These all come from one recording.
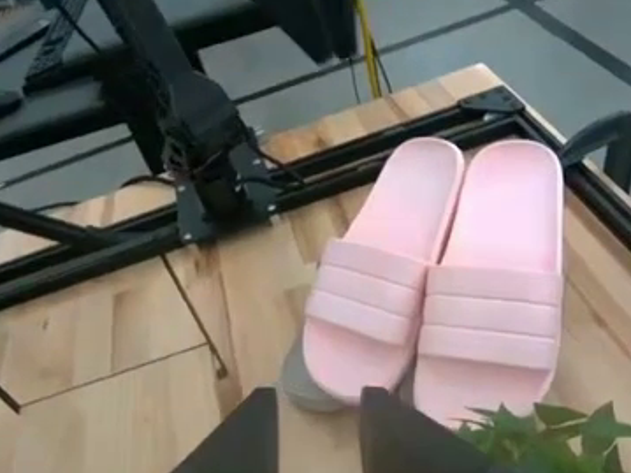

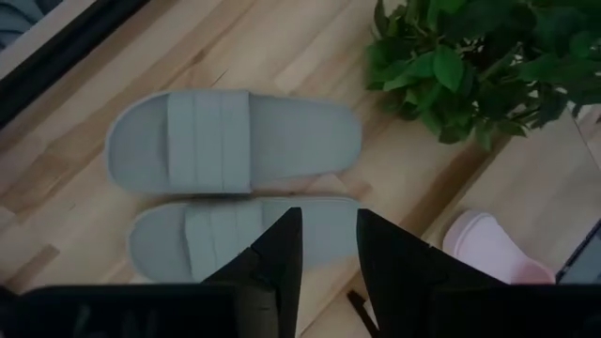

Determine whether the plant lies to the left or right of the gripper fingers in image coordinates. Right.
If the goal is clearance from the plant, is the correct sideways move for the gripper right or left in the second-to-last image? Left.
